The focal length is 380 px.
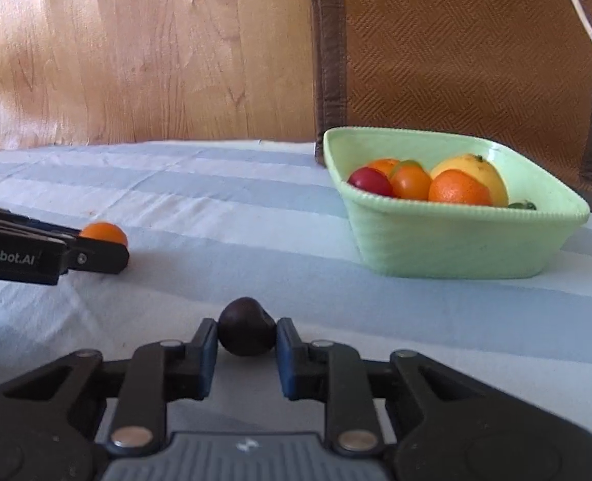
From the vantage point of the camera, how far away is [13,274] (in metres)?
0.111

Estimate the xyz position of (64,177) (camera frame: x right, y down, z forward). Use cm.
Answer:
(-26.4, -7.4, 38.0)

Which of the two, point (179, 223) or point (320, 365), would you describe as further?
point (179, 223)

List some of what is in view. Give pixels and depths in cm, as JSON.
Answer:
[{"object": "green basket", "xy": [458, 245], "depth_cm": 20.0}, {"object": "dark round fruit", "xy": [244, 327], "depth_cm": 13.4}]

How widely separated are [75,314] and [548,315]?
0.889ft

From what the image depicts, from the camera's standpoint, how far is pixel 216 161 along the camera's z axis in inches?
16.74

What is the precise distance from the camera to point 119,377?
0.080m

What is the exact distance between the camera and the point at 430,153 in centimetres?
33.1

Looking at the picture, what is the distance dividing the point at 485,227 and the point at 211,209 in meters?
0.201

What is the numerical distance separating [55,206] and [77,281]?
0.467 feet

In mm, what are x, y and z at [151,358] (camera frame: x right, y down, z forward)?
(-34, 28, 83)

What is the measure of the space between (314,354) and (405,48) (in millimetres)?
389

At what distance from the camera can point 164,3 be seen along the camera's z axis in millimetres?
412

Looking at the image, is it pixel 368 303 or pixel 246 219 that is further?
pixel 246 219

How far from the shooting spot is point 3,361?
5.72 inches

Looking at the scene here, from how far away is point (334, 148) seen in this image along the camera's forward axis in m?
0.304

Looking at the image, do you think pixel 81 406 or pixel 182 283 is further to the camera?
pixel 182 283

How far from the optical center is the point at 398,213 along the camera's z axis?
18.5 cm
